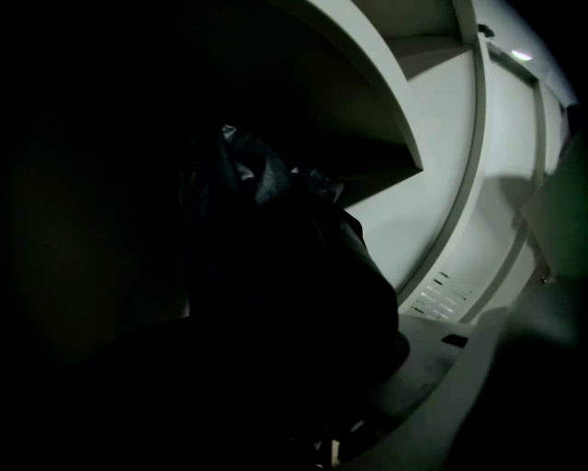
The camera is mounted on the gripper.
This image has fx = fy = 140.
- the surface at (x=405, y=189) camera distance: 13.9 centimetres.
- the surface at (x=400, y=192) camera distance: 14.5 centimetres.
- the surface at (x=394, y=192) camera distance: 15.0 centimetres.
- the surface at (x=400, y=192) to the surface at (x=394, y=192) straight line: 0.7 centimetres.
